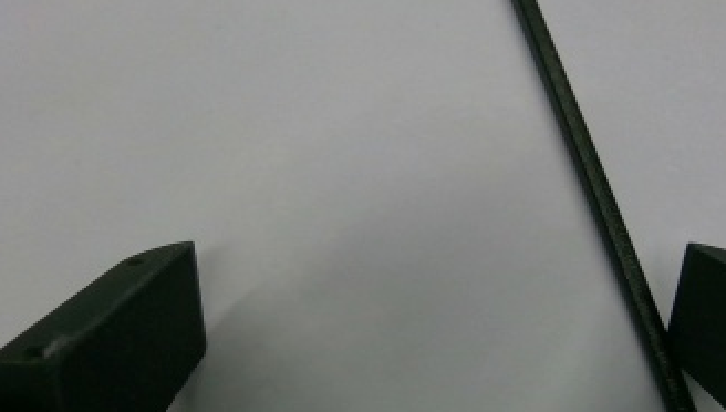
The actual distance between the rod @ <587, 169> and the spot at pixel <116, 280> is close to 4.0in.
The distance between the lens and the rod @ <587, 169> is 4.5in.
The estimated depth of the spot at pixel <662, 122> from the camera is 4.7in.
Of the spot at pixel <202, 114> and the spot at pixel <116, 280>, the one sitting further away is the spot at pixel <202, 114>.
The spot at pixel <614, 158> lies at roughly 4.6in from the camera.
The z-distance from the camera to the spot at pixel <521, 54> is 5.2in.
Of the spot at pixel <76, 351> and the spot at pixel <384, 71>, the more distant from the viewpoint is the spot at pixel <384, 71>.
